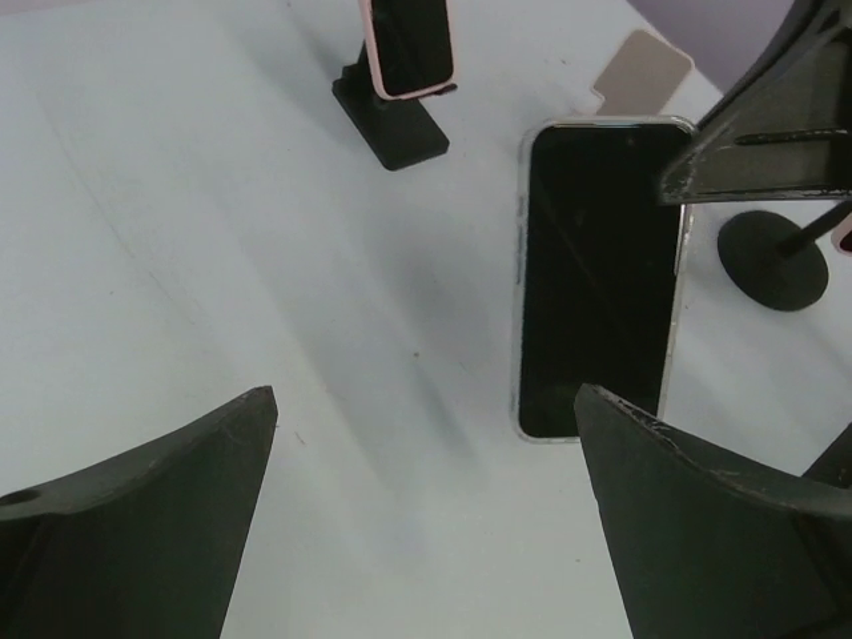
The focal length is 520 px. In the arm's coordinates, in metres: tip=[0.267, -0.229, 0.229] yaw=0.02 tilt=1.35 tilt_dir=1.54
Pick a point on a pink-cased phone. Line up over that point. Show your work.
Pink-cased phone: at (370, 43)
Where the gripper would land: (360, 499)
Error right in the image ≈ -0.017 m
Error up in the image ≈ 0.320 m
Image right, in the arm's axes = (cos(yaw), sin(yaw)) = (cos(0.02), sin(0.02)) = (1.000, 0.020)
Image up, in the arm's axes = (-sin(yaw), cos(yaw)) = (-0.020, 1.000)
Move = error right × image right + error up × image up = -0.017 × (1.000, 0.020) + 0.320 × (-0.020, 1.000) = (-0.023, 0.320) m
Goal = tip + move = (0.267, -0.229) + (-0.023, 0.320) = (0.244, 0.091) m
Distance to move = √((-0.023)² + 0.320²) = 0.321 m
Already lined up (within 0.02 m)? 0.321 ≥ 0.02, so no
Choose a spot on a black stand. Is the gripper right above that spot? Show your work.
Black stand: at (401, 132)
Where the gripper would land: (360, 499)
Error right in the image ≈ 0.019 m
Error up in the image ≈ 0.323 m
Image right, in the arm's axes = (cos(yaw), sin(yaw)) = (cos(0.02), sin(0.02)) = (1.000, 0.020)
Image up, in the arm's axes = (-sin(yaw), cos(yaw)) = (-0.020, 1.000)
Move = error right × image right + error up × image up = 0.019 × (1.000, 0.020) + 0.323 × (-0.020, 1.000) = (0.013, 0.323) m
Goal = tip + move = (0.267, -0.229) + (0.013, 0.323) = (0.280, 0.094) m
Distance to move = √(0.013² + 0.323²) = 0.323 m
Lined up (within 0.02 m)? 0.323 ≥ 0.02, so no
